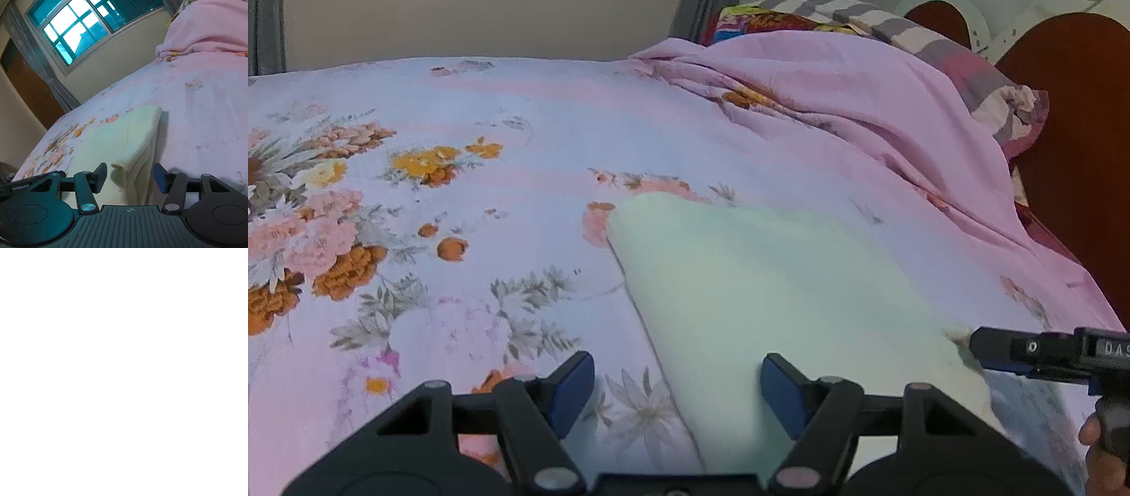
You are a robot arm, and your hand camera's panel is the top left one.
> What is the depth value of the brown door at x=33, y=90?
2.04 m or so.
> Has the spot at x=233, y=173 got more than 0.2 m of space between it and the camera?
No
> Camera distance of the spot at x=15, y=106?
Somewhere near 2.12 m.
